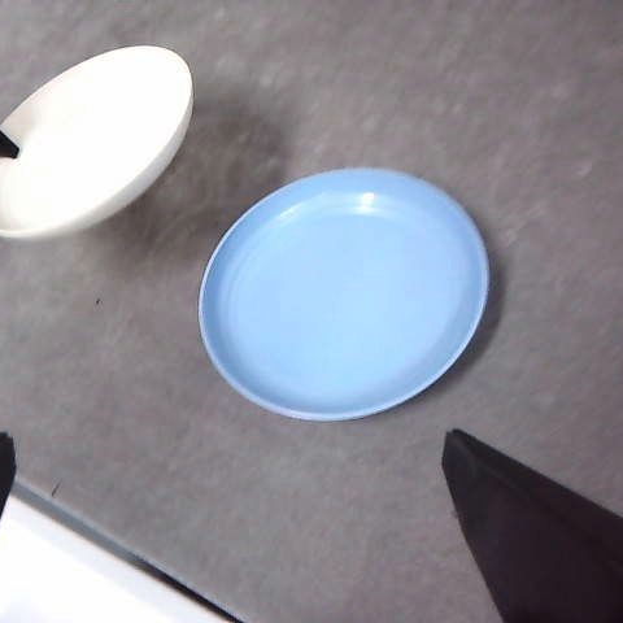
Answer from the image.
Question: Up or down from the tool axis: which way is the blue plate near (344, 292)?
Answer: In gripper coordinates, pointing straight at the blue plate near (344, 292) requires the gripper to move down.

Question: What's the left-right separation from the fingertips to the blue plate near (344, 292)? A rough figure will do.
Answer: Close to 0.08 m to the right.

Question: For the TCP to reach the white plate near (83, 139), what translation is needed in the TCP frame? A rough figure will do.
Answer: To get to the white plate near (83, 139): 0.12 m to the left, 0.03 m up and 0.39 m forward.

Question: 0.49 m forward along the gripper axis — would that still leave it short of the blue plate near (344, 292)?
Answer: No.

